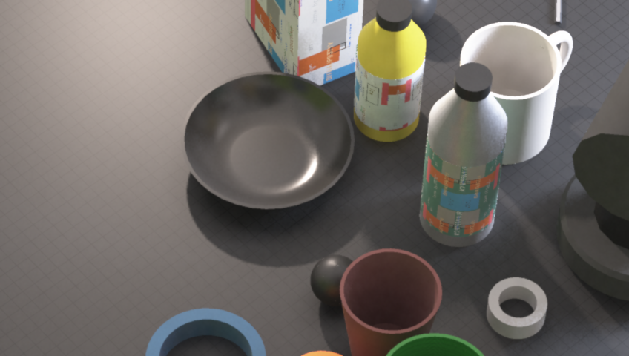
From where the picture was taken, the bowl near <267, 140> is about 2.00 metres away.
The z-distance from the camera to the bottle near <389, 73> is 1.93 metres.
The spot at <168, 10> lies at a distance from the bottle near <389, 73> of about 0.27 metres.
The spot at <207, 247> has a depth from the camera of 1.93 metres.
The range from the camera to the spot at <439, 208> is 1.90 metres.
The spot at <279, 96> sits 2.01 metres from the camera.
